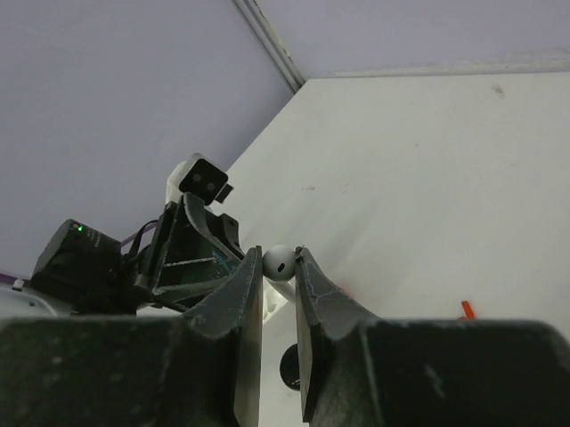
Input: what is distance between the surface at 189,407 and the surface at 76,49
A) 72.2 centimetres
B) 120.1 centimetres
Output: A)
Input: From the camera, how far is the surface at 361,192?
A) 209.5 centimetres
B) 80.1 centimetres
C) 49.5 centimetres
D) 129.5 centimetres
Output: C)
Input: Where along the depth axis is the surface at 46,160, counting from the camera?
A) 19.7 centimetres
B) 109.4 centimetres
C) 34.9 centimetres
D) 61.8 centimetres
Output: D)
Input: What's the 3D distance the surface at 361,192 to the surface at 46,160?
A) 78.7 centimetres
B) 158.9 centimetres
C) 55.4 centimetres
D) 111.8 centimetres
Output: C)
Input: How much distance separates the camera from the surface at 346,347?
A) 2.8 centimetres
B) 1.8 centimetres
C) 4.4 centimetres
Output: C)
